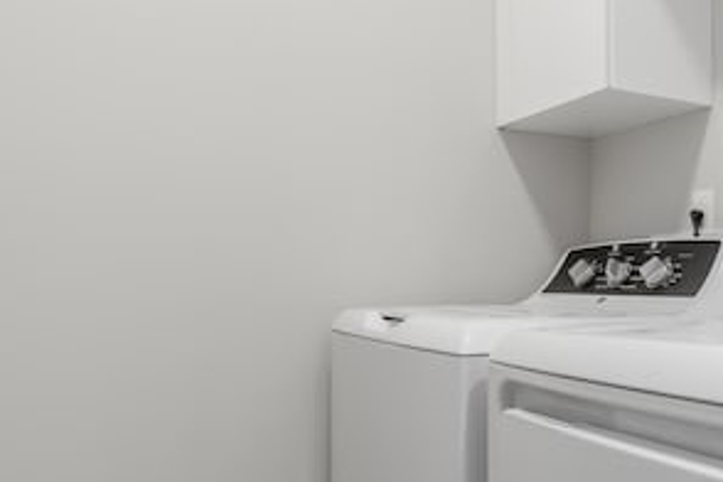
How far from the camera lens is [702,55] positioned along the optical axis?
150 cm

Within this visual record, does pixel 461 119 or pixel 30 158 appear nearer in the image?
pixel 30 158

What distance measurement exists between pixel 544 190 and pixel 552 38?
423mm

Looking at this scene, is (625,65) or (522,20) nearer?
(625,65)

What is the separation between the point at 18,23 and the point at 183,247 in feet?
1.58

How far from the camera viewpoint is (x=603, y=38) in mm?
1418

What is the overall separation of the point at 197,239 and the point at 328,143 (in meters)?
0.34

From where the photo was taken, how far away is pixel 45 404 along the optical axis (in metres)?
1.46

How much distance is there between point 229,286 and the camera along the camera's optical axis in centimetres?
158

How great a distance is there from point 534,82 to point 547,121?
13 cm

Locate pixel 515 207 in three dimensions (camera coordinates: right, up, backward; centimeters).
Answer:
(39, 8, -182)

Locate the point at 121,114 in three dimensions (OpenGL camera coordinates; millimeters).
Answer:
(-437, 239, -1529)

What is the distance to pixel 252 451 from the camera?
157 centimetres

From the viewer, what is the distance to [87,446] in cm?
148

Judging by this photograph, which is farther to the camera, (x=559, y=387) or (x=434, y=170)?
(x=434, y=170)

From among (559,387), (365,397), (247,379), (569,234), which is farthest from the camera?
(569,234)

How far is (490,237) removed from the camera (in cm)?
179

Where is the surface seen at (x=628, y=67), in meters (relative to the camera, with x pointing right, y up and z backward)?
(0.55, 0.35, -1.43)

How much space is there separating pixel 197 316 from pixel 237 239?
0.17 m

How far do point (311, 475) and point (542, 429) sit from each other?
96 cm

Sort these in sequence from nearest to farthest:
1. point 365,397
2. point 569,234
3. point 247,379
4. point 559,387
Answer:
point 559,387 < point 365,397 < point 247,379 < point 569,234

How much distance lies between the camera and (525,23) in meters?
1.69

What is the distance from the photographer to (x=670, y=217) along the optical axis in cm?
161
